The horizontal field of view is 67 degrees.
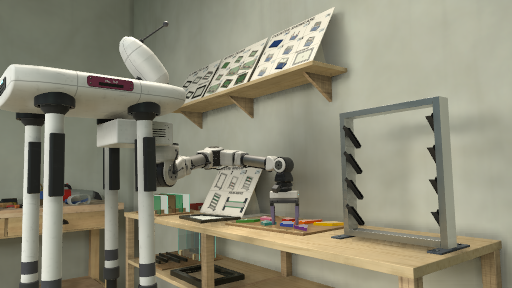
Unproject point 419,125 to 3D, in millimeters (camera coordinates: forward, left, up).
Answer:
(1383, -589, 67)

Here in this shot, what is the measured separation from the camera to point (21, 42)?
3.139 meters

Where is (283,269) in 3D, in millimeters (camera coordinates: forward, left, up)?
(1865, -134, -609)

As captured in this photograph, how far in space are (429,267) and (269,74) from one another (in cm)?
110.1

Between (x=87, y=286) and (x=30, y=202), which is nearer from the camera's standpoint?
(x=30, y=202)

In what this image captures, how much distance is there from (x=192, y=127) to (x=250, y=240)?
1528 millimetres

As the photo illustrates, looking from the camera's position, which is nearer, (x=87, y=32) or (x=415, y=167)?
(x=415, y=167)

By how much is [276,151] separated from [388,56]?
0.755m

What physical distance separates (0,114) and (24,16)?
839mm

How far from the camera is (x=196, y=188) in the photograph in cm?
266.2

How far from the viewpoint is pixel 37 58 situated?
3.202m

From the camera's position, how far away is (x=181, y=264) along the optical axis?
6.939 ft

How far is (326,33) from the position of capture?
175.0cm

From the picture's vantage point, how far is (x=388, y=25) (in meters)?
1.496

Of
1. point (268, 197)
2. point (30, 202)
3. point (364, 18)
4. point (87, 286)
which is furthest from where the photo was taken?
point (87, 286)

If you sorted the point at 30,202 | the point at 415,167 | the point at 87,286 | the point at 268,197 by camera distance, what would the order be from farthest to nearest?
the point at 87,286 > the point at 268,197 > the point at 415,167 > the point at 30,202

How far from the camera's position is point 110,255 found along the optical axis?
4.637 feet

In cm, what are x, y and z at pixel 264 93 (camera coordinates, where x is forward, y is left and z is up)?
(204.3, -4.5, 26.9)

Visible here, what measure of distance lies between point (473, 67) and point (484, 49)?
61mm

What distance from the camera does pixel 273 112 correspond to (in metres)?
2.030

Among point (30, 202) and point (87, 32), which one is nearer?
point (30, 202)

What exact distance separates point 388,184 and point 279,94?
0.769 metres

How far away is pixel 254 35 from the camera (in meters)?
2.182
